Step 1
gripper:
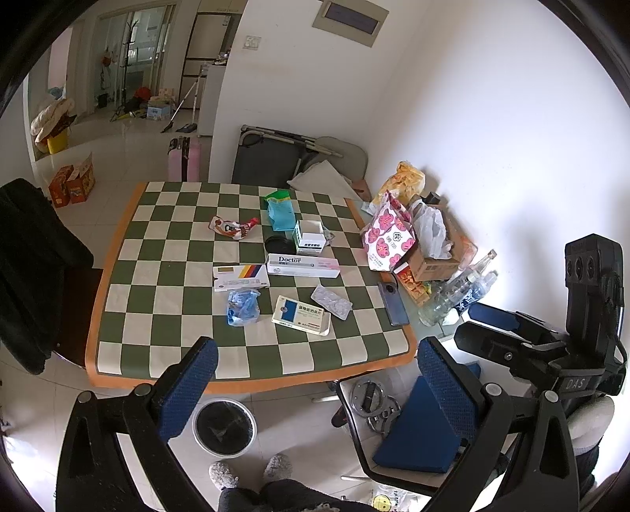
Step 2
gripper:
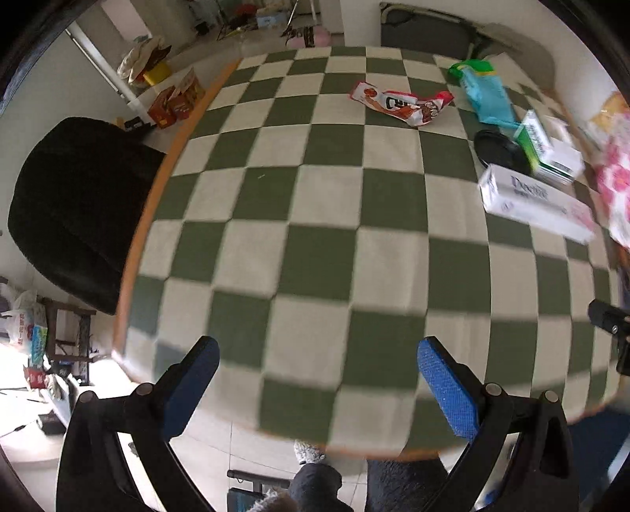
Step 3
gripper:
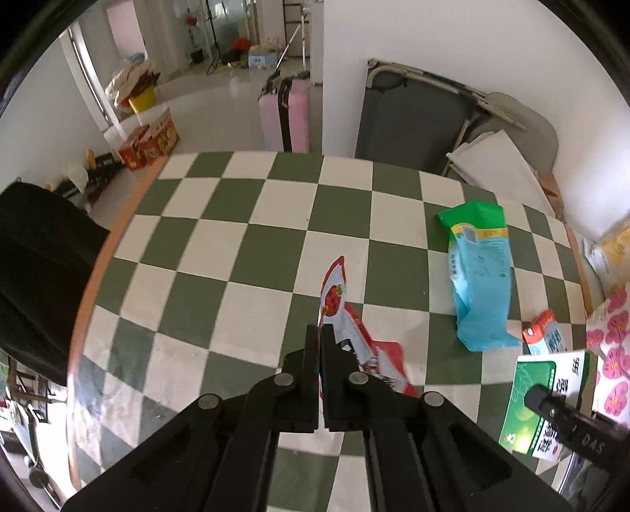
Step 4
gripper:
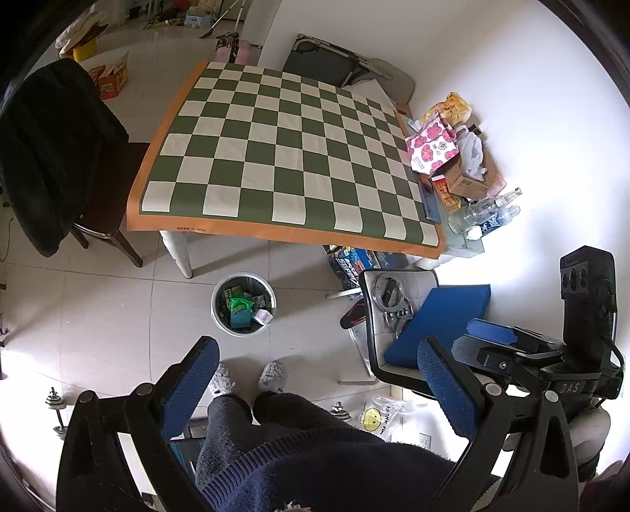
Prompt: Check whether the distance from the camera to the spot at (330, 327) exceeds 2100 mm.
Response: no

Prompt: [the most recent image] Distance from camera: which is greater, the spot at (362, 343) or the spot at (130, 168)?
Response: That would be the spot at (362, 343).

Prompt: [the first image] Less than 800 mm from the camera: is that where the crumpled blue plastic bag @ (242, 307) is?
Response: yes

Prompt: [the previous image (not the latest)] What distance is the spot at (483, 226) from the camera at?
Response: Looks like 276 mm.

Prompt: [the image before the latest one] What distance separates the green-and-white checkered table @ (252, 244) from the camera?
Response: Its depth is about 314 mm.

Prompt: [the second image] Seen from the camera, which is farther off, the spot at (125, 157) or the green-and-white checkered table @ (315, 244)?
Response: the spot at (125, 157)

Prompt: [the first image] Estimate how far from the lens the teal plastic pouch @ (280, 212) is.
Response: The camera is 752 mm from the teal plastic pouch @ (280, 212).

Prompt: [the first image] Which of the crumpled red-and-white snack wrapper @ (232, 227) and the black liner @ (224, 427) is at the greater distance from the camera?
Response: The black liner is deeper.

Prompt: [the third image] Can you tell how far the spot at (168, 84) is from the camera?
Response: It's about 2422 mm away.

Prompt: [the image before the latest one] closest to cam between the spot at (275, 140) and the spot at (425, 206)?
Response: It looks like the spot at (425, 206) is nearer.

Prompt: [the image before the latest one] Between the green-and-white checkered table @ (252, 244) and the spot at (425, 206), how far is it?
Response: About 267 mm.

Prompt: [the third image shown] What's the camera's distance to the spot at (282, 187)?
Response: It's about 358 mm away.

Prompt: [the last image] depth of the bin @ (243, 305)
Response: I'd say 861 mm.

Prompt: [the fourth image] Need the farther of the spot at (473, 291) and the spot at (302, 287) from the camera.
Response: the spot at (302, 287)

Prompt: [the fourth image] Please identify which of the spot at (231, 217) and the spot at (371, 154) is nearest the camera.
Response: Should be the spot at (231, 217).

